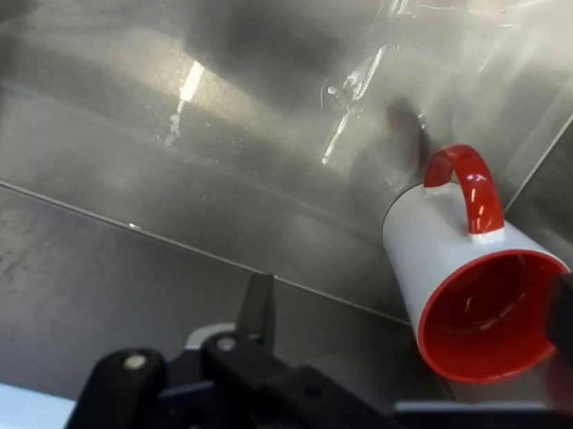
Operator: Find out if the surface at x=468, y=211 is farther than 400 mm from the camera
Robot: no
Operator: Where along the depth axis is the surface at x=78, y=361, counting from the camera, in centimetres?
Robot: 23.5 cm
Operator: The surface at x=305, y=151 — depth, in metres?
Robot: 0.333 m
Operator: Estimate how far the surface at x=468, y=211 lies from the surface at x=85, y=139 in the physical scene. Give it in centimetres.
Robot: 22.6 cm
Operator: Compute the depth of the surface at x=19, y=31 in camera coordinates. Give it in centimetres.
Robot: 28.6 cm
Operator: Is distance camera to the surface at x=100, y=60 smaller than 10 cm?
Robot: no
